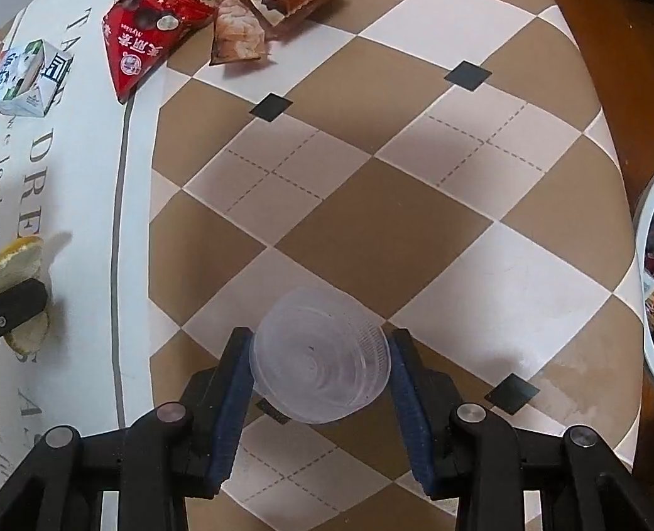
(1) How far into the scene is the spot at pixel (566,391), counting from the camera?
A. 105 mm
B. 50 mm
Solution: A. 105 mm
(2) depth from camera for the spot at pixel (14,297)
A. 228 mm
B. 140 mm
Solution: B. 140 mm
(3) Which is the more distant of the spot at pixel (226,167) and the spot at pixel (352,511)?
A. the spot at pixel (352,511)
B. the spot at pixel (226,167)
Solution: B. the spot at pixel (226,167)
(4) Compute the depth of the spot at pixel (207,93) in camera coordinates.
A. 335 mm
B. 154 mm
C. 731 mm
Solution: B. 154 mm
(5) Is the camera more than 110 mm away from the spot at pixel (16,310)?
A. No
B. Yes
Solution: B. Yes
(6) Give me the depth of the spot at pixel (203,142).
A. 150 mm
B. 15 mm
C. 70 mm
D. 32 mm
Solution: A. 150 mm
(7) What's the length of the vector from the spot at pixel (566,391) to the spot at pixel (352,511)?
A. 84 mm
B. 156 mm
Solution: A. 84 mm
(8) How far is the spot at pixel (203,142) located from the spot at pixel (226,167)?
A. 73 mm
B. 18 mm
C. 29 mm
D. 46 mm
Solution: B. 18 mm
